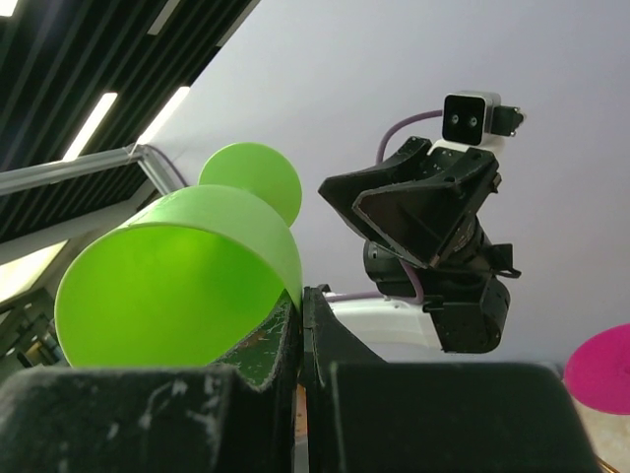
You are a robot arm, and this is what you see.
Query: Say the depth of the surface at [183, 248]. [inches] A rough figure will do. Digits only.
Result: 7
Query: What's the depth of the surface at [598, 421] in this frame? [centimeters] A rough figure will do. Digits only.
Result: 60
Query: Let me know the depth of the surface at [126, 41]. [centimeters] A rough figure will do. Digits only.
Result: 238
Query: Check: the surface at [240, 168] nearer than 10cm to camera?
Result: no
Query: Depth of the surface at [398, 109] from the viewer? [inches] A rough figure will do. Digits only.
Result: 28
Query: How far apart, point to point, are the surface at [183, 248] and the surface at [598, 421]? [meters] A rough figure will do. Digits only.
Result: 0.72
